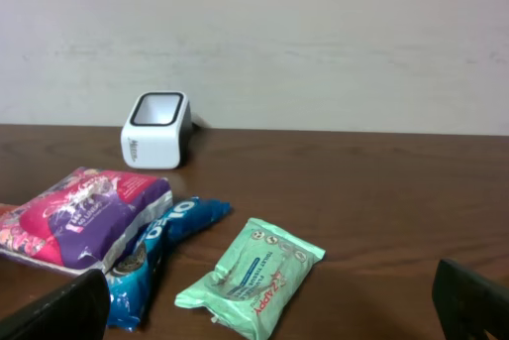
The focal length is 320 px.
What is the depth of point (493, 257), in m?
0.33
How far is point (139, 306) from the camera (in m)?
0.26
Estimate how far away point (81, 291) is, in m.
0.08
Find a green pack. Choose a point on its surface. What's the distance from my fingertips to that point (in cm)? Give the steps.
Where the fingertips would meet: at (263, 295), depth ≈ 9.5 cm
Green pack: at (244, 291), depth ≈ 25.7 cm
Forward = object depth − fingertip depth = 25.7 − 9.5 = 16.2 cm
Right of the fingertips ≈ -1.6 cm
Down from the fingertips ≈ 5.7 cm
Straight-line distance = √(forward² + right² + down²) = √(16.2² + (-1.6)² + 5.7²) = 17.2 cm
